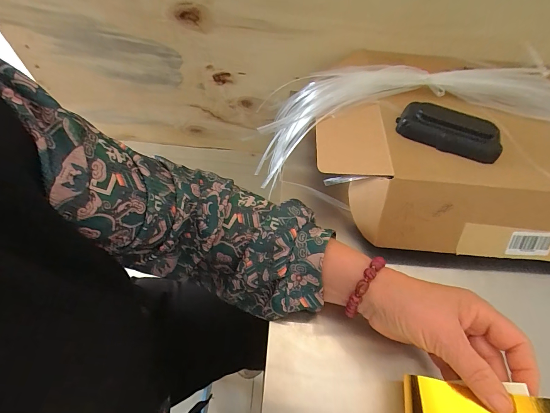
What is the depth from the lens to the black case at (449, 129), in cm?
33.3
